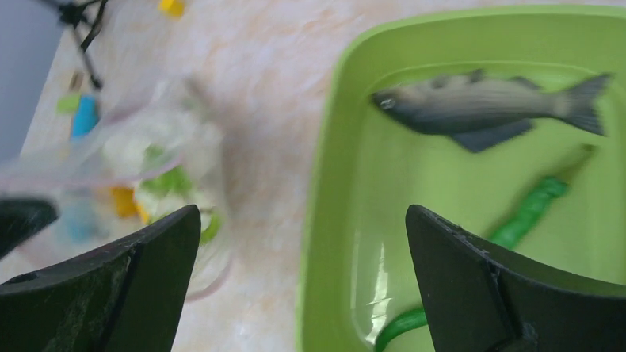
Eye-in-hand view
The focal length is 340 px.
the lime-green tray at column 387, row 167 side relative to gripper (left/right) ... right
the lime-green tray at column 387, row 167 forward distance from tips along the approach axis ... 160 millimeters
